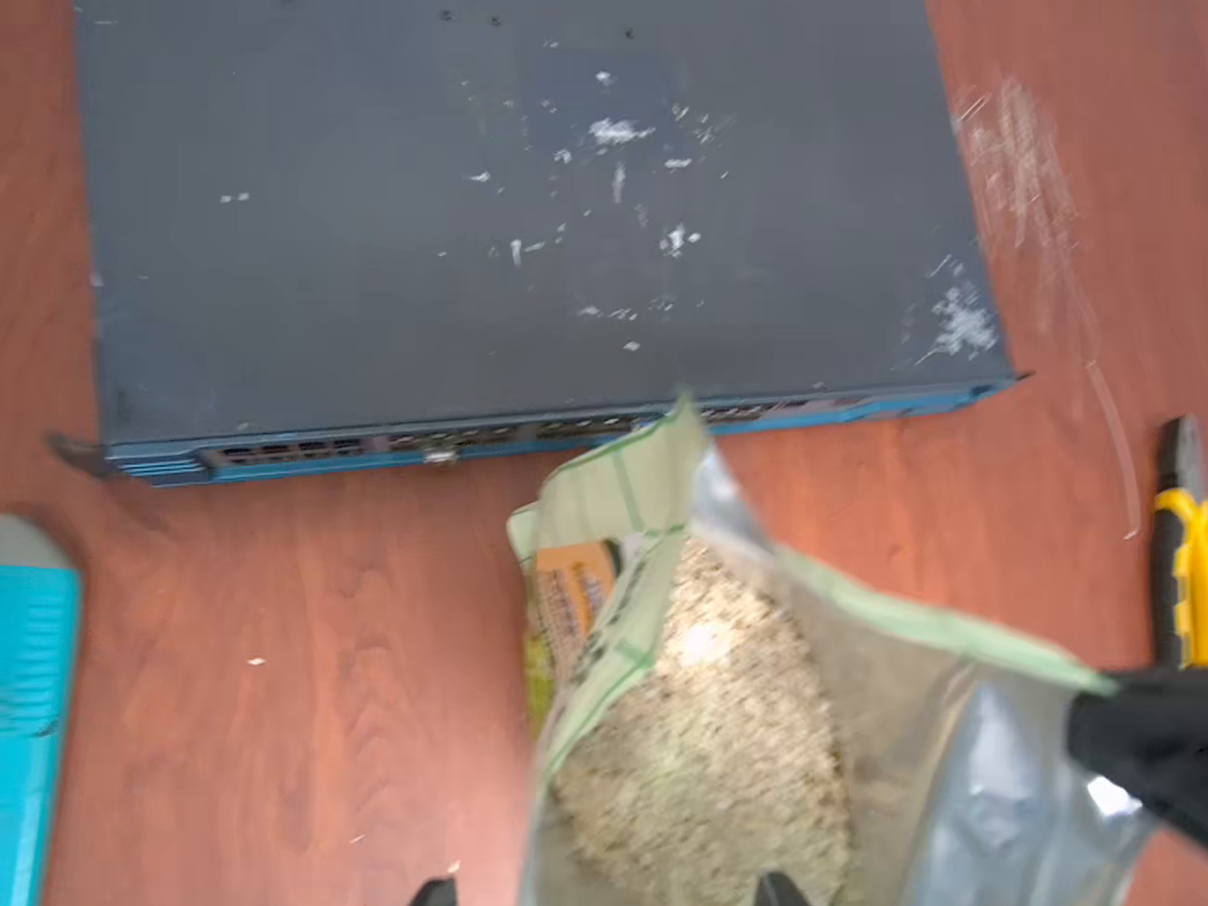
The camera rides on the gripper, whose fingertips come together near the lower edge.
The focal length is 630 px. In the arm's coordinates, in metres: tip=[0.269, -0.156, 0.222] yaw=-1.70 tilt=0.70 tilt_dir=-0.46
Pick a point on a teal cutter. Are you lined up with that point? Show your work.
Teal cutter: at (25, 599)
Spot straight below the gripper: (493, 743)
Gap right in the image ≈ -0.183 m
Gap up in the image ≈ 0.058 m
Image right, in the arm's axes = (cos(yaw), sin(yaw)) = (cos(-1.70), sin(-1.70)) = (-0.129, -0.992)
Image up, in the arm's axes = (-sin(yaw), cos(yaw)) = (0.992, -0.129)
Move = gap right * image right + gap up * image up = -0.183 * (-0.129, -0.992) + 0.058 * (0.992, -0.129) = (0.081, 0.174) m
New position = tip + move = (0.269, -0.156) + (0.081, 0.174) = (0.350, 0.018) m
Distance to move = sqrt(0.081^2 + 0.174^2) = 0.192 m
Lined up (within 0.02 m)? 0.192 >= 0.02, so no
